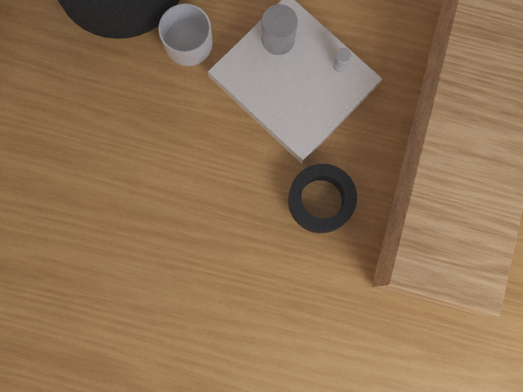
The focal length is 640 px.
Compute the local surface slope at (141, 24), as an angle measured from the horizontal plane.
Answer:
About 90 deg.
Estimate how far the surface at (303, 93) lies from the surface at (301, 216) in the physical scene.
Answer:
About 95 mm.
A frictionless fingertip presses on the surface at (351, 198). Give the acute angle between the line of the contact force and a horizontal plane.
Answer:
About 90 deg.
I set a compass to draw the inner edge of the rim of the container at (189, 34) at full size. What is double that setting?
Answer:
About 36 mm.
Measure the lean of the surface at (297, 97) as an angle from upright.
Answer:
About 90 deg.
